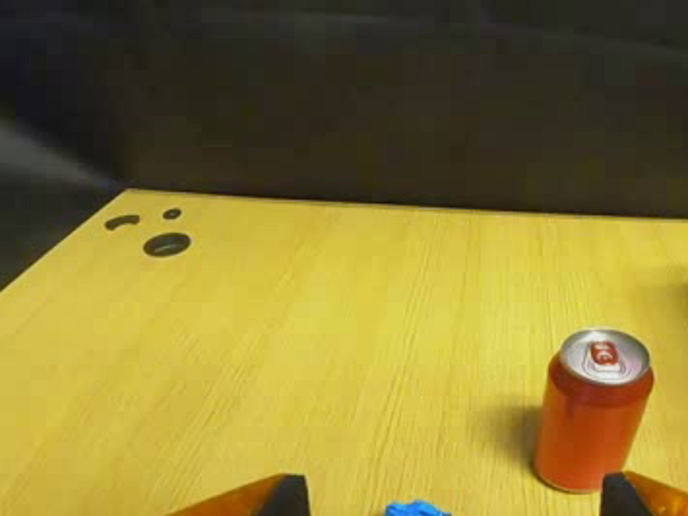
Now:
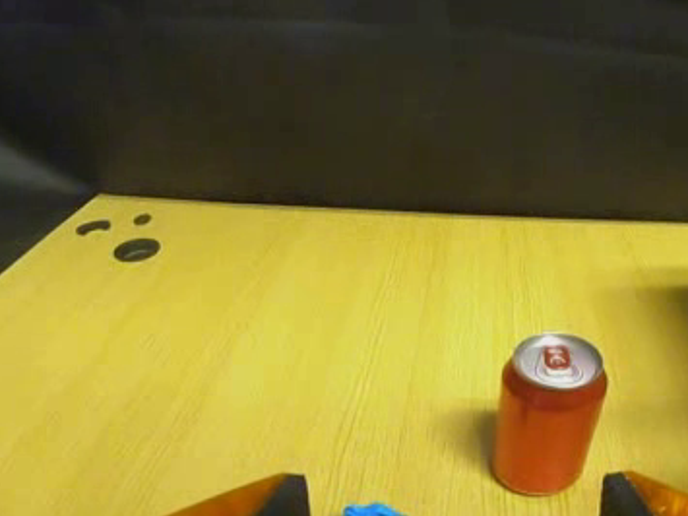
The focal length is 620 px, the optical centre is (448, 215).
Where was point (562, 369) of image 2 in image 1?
[610, 365]
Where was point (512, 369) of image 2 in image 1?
[559, 365]
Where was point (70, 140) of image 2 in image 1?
[100, 134]
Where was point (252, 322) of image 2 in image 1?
[287, 317]
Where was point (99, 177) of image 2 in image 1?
[129, 171]
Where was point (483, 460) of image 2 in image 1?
[524, 457]
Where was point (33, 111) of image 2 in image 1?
[63, 104]
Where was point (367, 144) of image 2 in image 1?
[402, 139]
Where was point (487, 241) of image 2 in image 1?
[522, 237]
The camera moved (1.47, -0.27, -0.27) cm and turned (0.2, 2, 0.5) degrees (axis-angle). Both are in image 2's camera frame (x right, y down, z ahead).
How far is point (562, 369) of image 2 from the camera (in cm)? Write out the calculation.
Match in image 1: (610, 365)
Lens distortion: too large to triangulate
Estimated depth ≈ 33.0 cm
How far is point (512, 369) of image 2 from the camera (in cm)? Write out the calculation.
Match in image 1: (559, 365)
Lens distortion: too large to triangulate
Estimated depth ≈ 33.4 cm
